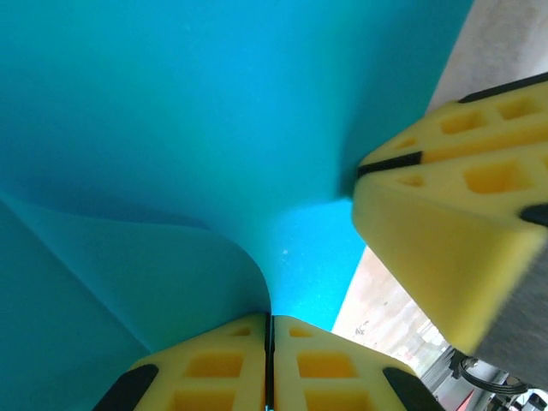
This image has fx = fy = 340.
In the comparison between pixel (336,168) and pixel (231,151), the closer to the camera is pixel (231,151).
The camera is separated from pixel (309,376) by 3 inches.
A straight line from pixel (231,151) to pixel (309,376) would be 2 inches long.
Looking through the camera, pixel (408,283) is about 3 inches away.
